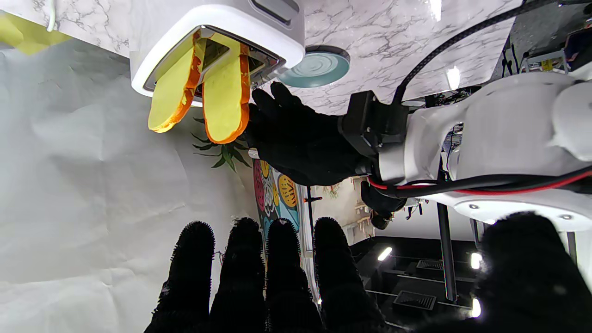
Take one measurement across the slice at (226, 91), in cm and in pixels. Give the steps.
Physical size ≈ 8.7 cm
Endpoints: (226, 64), (226, 143)
Size in pixels = 143 - 64 = 79 px
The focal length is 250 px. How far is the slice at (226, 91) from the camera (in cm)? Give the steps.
Distance from the camera = focal length · physical size / size in pixels = 250 · 8.7 / 79 = 27.5 cm
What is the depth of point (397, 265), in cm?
505.1
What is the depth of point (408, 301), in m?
4.19
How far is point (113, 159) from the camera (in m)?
0.77
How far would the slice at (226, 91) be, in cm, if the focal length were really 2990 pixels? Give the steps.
Distance from the camera = focal length · physical size / size in pixels = 2990 · 8.7 / 79 = 329.3 cm
